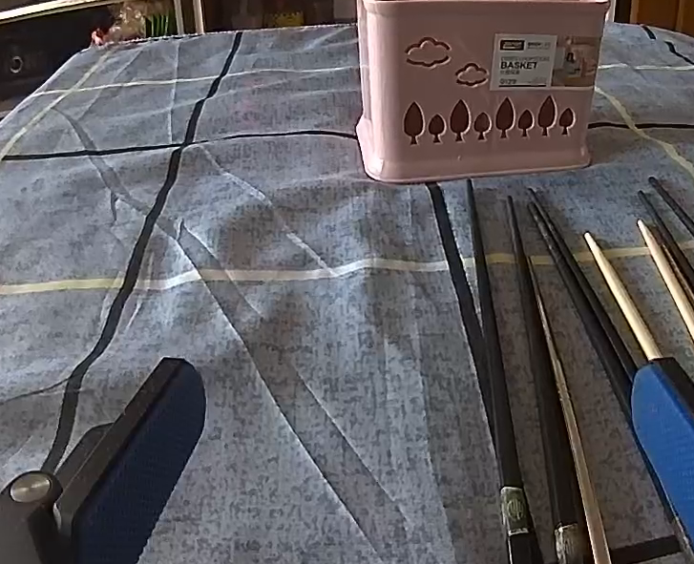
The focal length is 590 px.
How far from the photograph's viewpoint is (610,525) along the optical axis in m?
0.165

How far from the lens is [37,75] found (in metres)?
1.358

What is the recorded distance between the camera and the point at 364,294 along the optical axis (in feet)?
0.858

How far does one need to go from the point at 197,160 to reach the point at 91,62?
33.7 cm

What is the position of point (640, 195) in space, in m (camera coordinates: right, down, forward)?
(0.171, -0.048, 0.312)

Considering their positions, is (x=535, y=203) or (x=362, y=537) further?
(x=535, y=203)

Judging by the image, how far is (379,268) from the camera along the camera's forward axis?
27.6cm

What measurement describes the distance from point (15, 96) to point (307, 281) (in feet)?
4.887

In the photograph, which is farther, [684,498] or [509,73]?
[509,73]

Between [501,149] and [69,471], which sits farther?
[501,149]

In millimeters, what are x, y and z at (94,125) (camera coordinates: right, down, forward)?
(-209, -120, 436)

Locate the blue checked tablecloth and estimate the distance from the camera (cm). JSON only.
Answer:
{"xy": [199, 298], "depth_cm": 26.6}

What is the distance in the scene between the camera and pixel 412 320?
24.9cm

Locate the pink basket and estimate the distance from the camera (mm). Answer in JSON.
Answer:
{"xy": [480, 69], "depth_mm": 310}

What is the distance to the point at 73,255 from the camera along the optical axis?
298 mm

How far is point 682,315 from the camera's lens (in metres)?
0.235

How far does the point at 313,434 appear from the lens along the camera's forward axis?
205 millimetres

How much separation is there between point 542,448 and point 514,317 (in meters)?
0.069

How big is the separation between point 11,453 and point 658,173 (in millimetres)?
376
